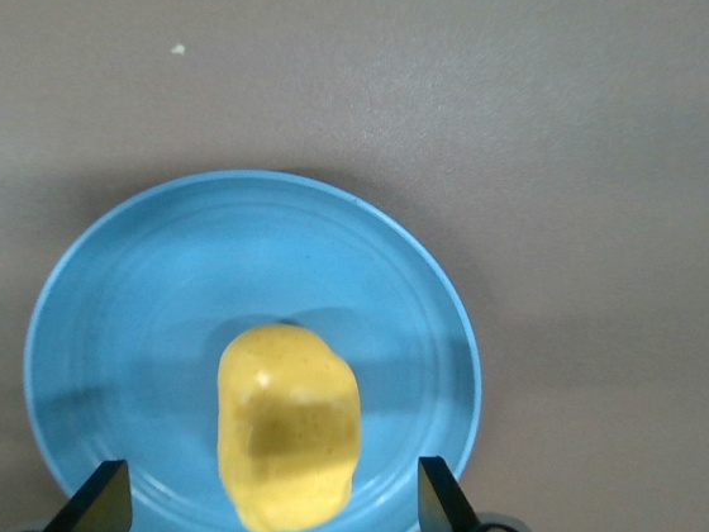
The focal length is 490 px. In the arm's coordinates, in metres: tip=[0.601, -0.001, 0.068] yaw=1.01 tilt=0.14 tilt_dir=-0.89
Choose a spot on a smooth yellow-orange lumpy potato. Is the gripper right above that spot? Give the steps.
Smooth yellow-orange lumpy potato: pixel (288, 446)
Going straight down, the gripper lands at: (281, 428)
Error right in the picture ≈ 0.003 m
Error up in the picture ≈ -0.006 m
Picture right, in the arm's axes = (cos(yaw), sin(yaw)) = (cos(1.01), sin(1.01)) = (0.532, 0.847)
Picture up, in the arm's axes = (-sin(yaw), cos(yaw)) = (-0.847, 0.532)
Move = error right * picture right + error up * picture up = 0.003 * (0.532, 0.847) + (-0.006) * (-0.847, 0.532) = (0.007, -0.001) m
Target = tip + move = (0.601, -0.001) + (0.007, -0.001) = (0.608, -0.002) m
Length of the move = sqrt(0.007^2 + (-0.001)^2) = 0.007 m
Lined up (within 0.02 m)? 0.007 < 0.02, so yes
